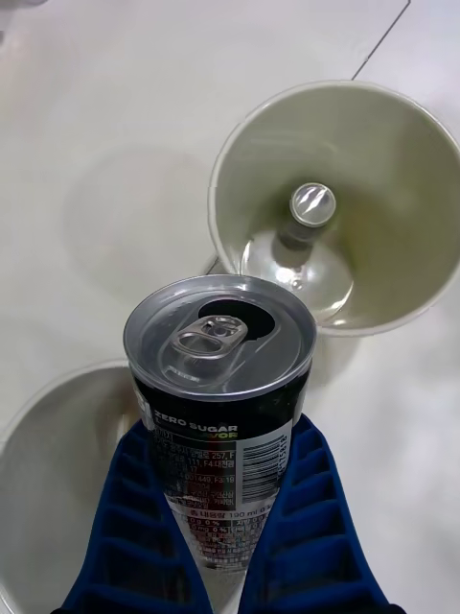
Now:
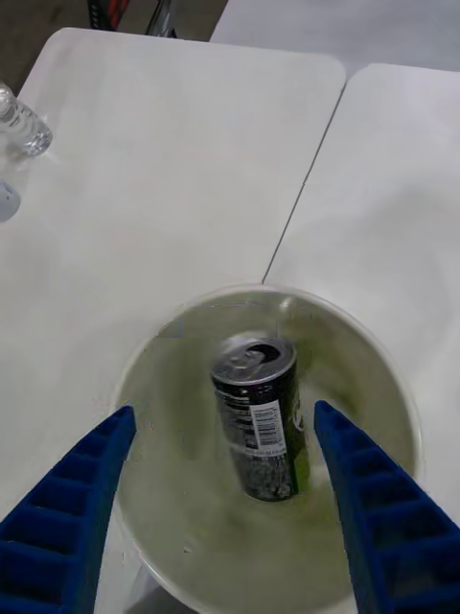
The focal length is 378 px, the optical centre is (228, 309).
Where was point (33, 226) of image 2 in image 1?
[65, 25]
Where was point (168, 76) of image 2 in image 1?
out of view
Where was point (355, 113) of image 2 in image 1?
[419, 20]
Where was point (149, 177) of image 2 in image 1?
[207, 14]
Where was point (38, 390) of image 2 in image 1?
[51, 196]
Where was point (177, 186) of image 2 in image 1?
[236, 34]
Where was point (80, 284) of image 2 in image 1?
[113, 102]
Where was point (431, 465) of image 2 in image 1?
[403, 326]
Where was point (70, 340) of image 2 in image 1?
[94, 154]
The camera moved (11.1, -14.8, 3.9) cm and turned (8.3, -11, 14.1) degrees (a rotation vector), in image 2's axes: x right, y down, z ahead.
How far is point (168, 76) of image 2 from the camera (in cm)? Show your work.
Match in image 1: out of view, so can't triangulate
Depth by eye ≈ 64.3 cm
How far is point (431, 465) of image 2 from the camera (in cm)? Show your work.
Match in image 1: (403, 326)
Lens distortion: small
With the camera's turn undone = (403, 326) rotated by (-8.3, 11, -14.1) degrees = (509, 328)
Parallax in y = 328 - 465 = -137 px
Pixels from centre = 328 - 309 = 19 px
Depth = (focal length · move down - pixels from centre · move ahead) / parallax = (378 · (-14.8) - 19 · 3.9) / (-137) = (-5594.4 - 74.1) / (-137) = -5668.5 / (-137) = 41.4 cm
